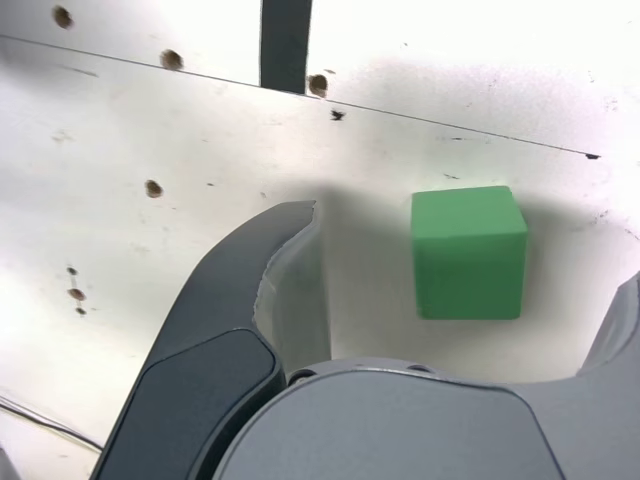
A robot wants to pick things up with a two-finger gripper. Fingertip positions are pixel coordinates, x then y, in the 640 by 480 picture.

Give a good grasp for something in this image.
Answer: [[389, 241], [538, 235]]

